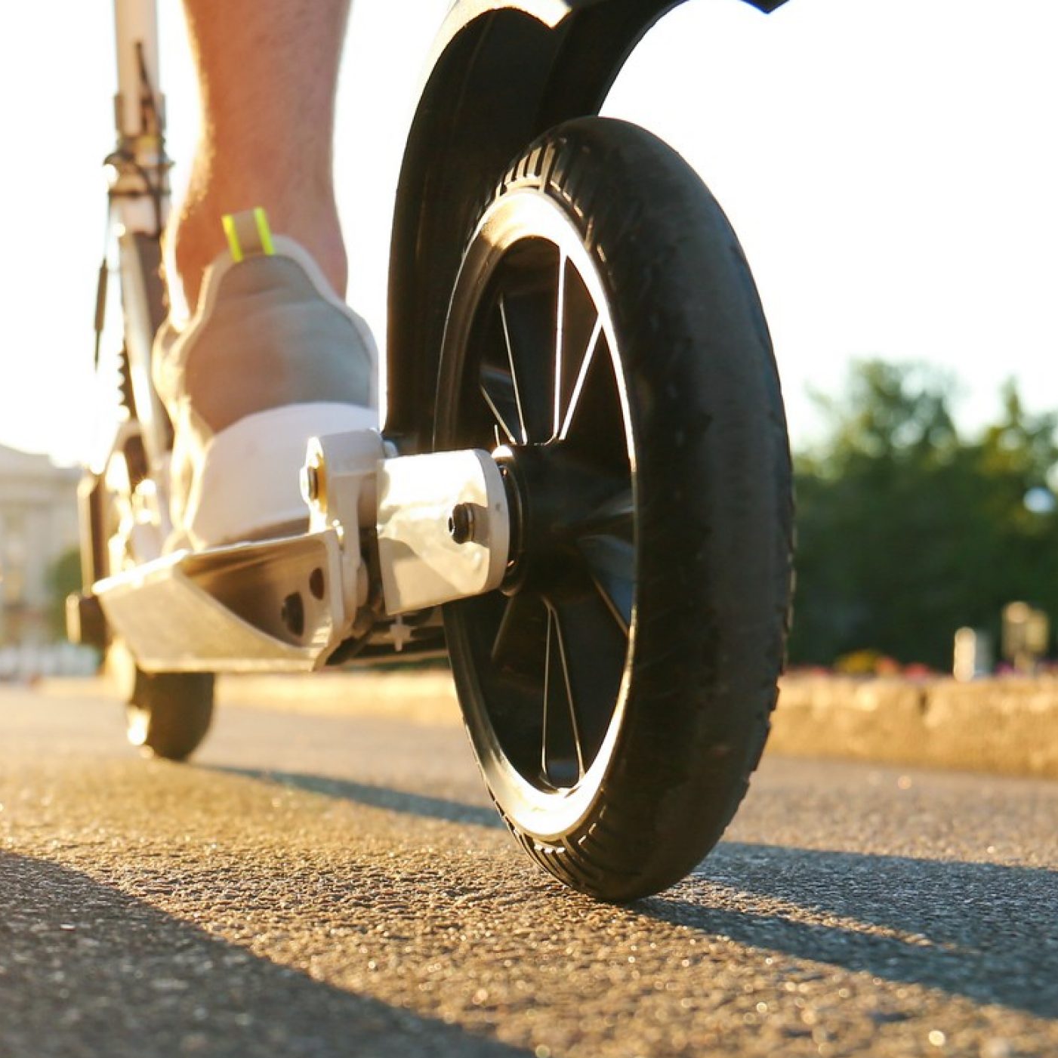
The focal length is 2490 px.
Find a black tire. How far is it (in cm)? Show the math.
Position in the image: (619, 509)
Endpoints: (602, 120), (636, 898)
Size in the image = √((636 - 602)² + (898 - 120)²) = 779 px
Actual size ≈ 20.7 cm
Depth = focal length × actual size / size in the image = 2490 × 20.7 / 779 = 66.2 cm
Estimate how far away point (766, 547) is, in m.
0.624
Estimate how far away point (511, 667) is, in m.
0.791
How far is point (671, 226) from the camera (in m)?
0.644
